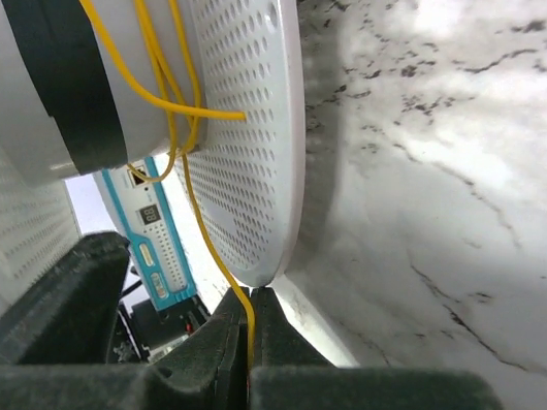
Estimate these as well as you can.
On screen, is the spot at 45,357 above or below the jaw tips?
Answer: Below.
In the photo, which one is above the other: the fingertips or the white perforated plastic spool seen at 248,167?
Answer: The white perforated plastic spool seen at 248,167.
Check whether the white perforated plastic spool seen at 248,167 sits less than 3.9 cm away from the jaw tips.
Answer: No.
